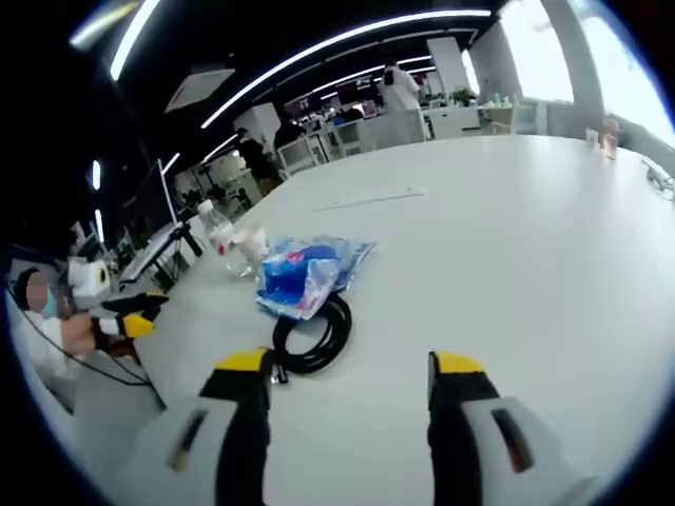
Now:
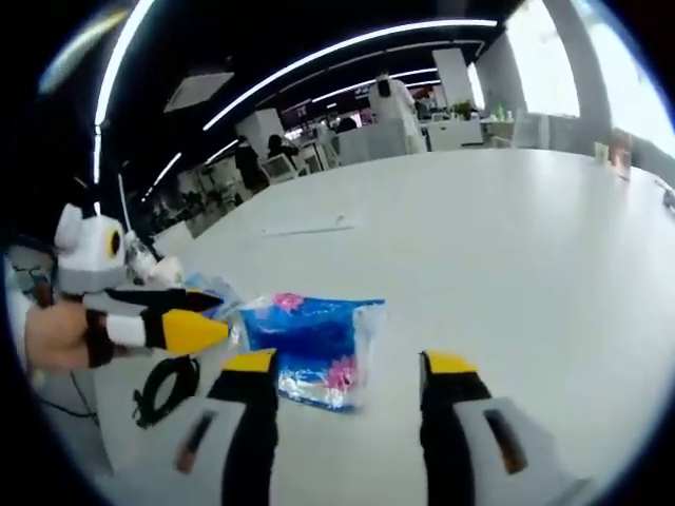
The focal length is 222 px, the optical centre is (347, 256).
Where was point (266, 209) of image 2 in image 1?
[315, 189]
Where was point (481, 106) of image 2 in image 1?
[477, 92]
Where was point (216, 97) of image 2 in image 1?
[216, 94]
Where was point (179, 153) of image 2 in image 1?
[178, 153]
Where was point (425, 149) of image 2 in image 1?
[429, 136]
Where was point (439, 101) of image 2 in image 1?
[433, 88]
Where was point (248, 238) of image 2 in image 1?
[317, 210]
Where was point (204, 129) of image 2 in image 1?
[202, 127]
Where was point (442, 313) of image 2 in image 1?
[511, 233]
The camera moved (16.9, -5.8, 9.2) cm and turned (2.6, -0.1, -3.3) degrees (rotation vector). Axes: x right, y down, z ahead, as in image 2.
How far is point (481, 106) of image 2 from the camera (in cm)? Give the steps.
Match in image 1: (477, 92)
Lens distortion: too large to triangulate
Depth by eye ≈ 335.7 cm
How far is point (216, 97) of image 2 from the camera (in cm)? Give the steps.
Match in image 1: (216, 94)
Lens distortion: too large to triangulate
Depth by eye ≈ 297.7 cm
